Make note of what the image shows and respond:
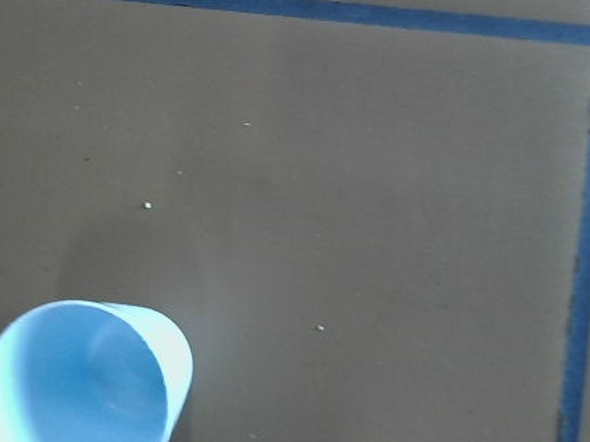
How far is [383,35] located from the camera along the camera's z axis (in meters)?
0.323

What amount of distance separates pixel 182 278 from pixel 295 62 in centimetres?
12.3

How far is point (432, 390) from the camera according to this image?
31.5cm

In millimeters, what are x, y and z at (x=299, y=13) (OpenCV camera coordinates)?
(2, -105, 326)

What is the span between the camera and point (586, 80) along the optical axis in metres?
0.316

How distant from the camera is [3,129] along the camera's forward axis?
1.095 feet

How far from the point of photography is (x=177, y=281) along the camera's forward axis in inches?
12.78

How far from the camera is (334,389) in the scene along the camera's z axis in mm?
318

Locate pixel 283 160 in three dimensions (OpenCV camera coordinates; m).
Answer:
(-0.006, -0.030, 0.324)

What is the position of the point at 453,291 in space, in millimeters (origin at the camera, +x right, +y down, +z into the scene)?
(76, 34, 316)

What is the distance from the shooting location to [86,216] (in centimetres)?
32.9

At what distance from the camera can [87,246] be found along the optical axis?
32.8 cm

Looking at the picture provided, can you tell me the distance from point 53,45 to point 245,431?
8.74 inches

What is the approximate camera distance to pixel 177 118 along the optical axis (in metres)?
0.328

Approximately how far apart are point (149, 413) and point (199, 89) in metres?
0.165

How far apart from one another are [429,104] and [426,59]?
0.022 metres

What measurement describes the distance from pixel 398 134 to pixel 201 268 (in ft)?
0.389

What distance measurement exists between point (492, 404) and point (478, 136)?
12.7 centimetres
